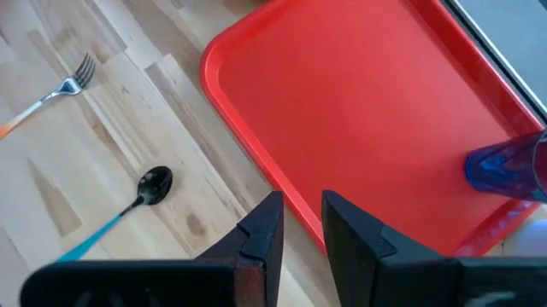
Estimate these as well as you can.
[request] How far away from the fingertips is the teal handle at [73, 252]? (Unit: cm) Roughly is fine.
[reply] Around 39 centimetres, I'd say.
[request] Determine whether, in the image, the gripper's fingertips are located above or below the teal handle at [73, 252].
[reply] The gripper's fingertips appear above the teal handle at [73, 252] in the image.
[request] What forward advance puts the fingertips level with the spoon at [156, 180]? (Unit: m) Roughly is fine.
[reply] About 0.22 metres, forward only.
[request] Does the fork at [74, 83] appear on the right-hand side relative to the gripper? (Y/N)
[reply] N
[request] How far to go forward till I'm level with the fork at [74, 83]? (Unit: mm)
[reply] The fork at [74, 83]: 298 millimetres.
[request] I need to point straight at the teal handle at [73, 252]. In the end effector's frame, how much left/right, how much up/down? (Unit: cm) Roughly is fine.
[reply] The gripper should go 28 centimetres to the left and 19 centimetres down.
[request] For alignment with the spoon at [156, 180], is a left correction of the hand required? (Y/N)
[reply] Y
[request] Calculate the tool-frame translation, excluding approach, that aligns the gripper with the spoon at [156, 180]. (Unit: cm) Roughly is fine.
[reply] To center the spoon at [156, 180] on the tool axis, the gripper moves 17 centimetres to the left and 10 centimetres down.
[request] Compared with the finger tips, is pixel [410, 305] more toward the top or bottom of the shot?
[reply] Pixel [410, 305] is nearer the bottom of the shot than the finger tips.
